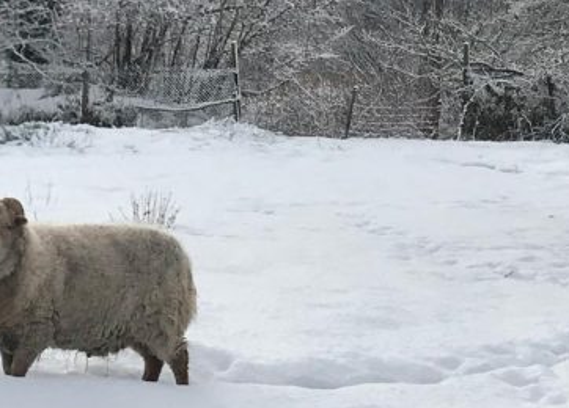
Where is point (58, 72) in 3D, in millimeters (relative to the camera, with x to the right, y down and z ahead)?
(-4950, -2877, 23754)

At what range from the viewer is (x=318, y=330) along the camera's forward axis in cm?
728

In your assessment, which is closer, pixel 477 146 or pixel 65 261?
pixel 65 261

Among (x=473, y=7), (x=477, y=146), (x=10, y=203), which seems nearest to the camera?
(x=10, y=203)

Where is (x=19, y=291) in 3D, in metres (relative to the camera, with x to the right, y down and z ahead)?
(-1.36, 0.45, 5.53)

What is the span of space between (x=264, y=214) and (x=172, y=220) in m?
1.75

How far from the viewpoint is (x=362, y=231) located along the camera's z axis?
11.3m

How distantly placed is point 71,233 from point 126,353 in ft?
4.39

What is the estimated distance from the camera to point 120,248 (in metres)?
5.93

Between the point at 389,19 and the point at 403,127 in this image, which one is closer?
the point at 403,127

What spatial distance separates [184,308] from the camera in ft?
19.4

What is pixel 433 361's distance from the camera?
6.65 metres

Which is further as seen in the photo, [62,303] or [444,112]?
[444,112]

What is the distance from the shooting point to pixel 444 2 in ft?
107

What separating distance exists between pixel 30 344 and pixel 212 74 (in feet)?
54.4

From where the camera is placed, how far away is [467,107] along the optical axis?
22.9 m

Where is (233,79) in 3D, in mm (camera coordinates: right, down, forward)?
(-1010, -2457, 21434)

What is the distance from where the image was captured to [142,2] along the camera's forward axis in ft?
75.0

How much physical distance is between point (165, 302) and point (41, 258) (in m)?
0.70

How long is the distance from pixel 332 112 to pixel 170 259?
22.6m

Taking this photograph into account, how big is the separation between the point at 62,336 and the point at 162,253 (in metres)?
0.71

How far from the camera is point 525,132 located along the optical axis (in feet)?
70.6

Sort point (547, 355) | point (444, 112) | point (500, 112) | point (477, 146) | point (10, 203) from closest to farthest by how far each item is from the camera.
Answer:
point (10, 203) → point (547, 355) → point (477, 146) → point (500, 112) → point (444, 112)
